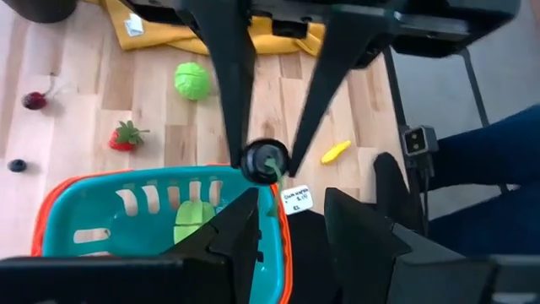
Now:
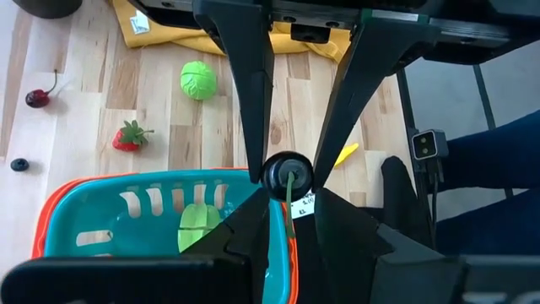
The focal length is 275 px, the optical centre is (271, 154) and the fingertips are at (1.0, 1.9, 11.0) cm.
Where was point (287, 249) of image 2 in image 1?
[280, 243]
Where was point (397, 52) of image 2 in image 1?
[362, 43]
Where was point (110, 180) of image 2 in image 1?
[106, 177]
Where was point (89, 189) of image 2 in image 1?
[84, 187]
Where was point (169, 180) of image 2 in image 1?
[164, 177]
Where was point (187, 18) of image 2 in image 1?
[171, 14]
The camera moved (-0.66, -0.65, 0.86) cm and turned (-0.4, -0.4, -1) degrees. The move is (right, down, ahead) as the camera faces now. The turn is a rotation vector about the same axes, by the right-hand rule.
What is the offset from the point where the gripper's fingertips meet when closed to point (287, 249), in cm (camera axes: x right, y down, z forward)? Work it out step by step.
In image 1: (280, 243)
Lens distortion: small
Corrected for the turn = (280, 243) rotated by (0.4, 0.4, 1) degrees = (280, 241)
Parallax in y = 241 - 249 = -8 px, too small to triangulate
Depth by eye ~ 29.6 cm
Right of the camera = (x - centre x) * depth / focal length = (287 - 271) * 29.6 / 275 = 1.7 cm
Down from the camera = (y - centre y) * depth / focal length = (249 - 154) * 29.6 / 275 = 10.2 cm
From the fingertips = (right, down, depth) - fingertips = (1.7, 10.2, 29.6) - (1.0, 1.9, 11.0) = (0.7, 8.3, 18.6) cm
Between the fingers? no
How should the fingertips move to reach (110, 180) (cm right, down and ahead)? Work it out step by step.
In image 1: (106, 177)
Lens distortion: small
Corrected for the turn = (106, 177) rotated by (0.4, 0.4, 1) degrees = (108, 172)
Parallax in y = 172 - 180 = -8 px, too small to triangulate
Depth by eye ~ 25.5 cm
Right of the camera ~ -15.1 cm
Down from the camera ~ 2.4 cm
From the fingertips = (right, down, depth) - fingertips = (-15.1, 2.4, 25.5) - (1.0, 1.9, 11.0) = (-16.1, 0.5, 14.5) cm
Between the fingers? no
